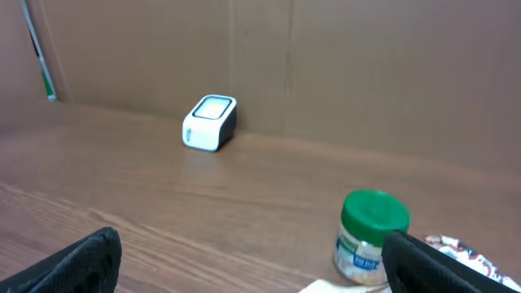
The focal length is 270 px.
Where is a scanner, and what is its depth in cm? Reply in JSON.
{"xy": [210, 122], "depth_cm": 54.8}
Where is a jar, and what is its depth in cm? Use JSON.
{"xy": [370, 236], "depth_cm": 25.0}
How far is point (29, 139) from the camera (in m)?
0.606
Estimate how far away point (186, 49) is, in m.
0.656
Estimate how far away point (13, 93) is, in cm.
90.9
